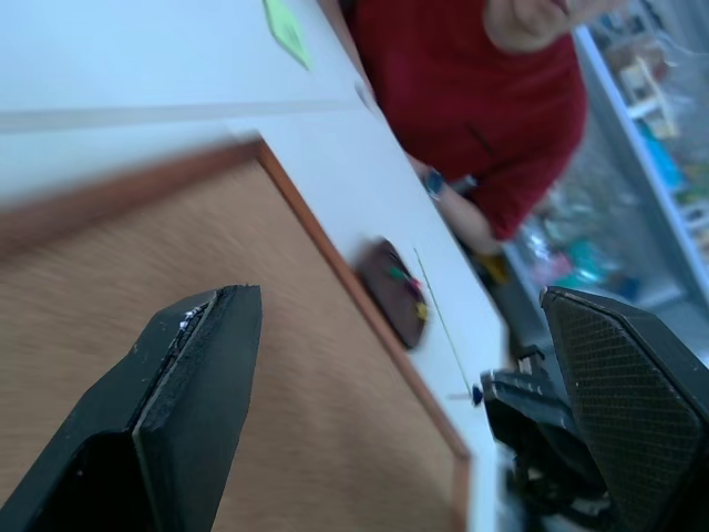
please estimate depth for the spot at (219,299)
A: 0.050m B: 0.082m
B
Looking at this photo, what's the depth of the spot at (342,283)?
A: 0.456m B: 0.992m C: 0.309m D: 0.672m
C
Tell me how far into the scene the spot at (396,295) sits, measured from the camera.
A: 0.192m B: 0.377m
B
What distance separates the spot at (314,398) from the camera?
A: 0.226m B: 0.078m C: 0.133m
A
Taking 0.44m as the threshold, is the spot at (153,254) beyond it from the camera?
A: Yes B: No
B
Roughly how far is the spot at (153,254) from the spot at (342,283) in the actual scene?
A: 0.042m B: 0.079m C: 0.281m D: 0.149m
D
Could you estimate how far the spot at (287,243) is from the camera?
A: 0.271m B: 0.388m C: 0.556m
A
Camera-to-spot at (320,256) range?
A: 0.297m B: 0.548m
A
